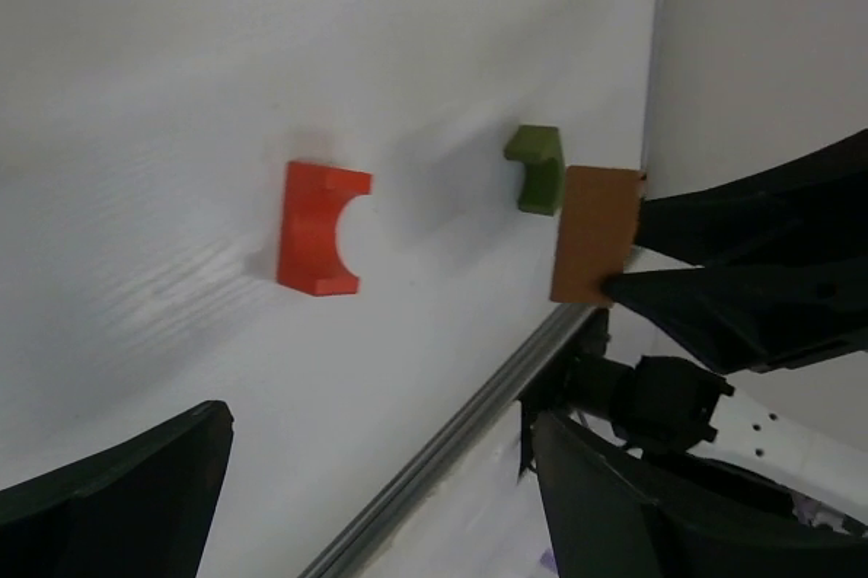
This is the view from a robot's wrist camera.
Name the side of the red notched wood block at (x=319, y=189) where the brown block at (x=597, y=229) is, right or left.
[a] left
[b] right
b
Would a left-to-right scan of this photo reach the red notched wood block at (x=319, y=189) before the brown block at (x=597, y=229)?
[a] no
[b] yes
b
